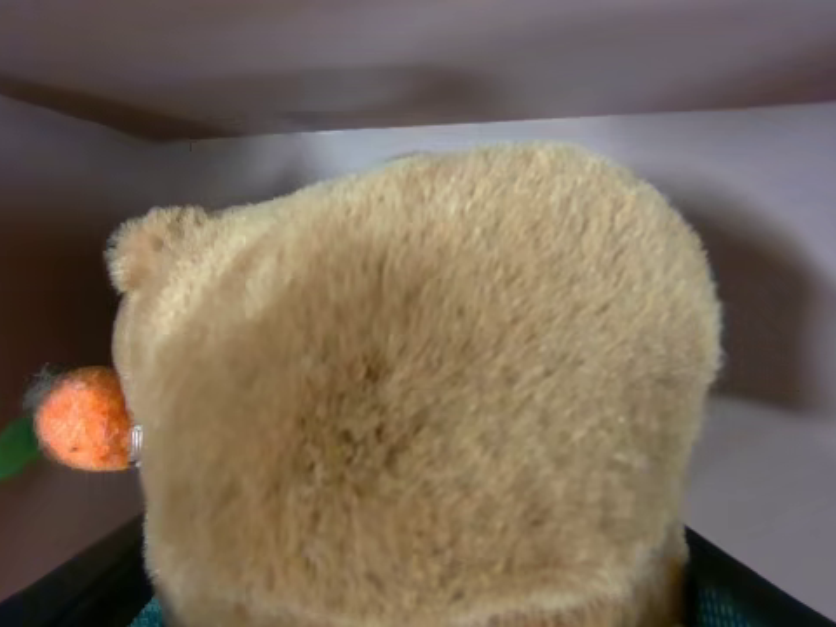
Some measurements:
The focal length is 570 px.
<question>Would you say the brown plush is less than 3 cm from the gripper's fingertips? True or false?</question>
<answer>False</answer>
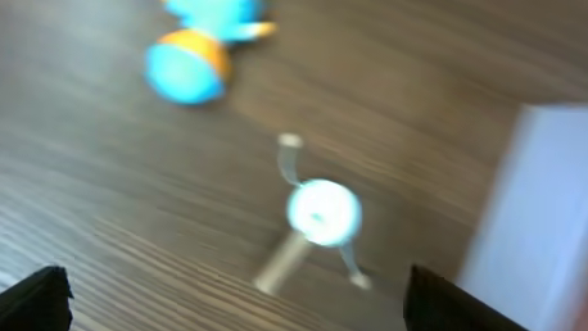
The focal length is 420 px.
<question>Would you say the short wooden handle is less than 10 cm from the gripper's fingertips? True or false?</question>
<answer>False</answer>
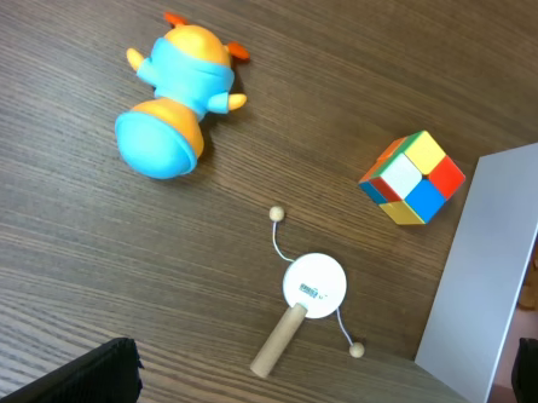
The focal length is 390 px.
<question>Would you say the short wooden handle is less than 9 cm from the gripper's fingertips? True or false?</question>
<answer>False</answer>
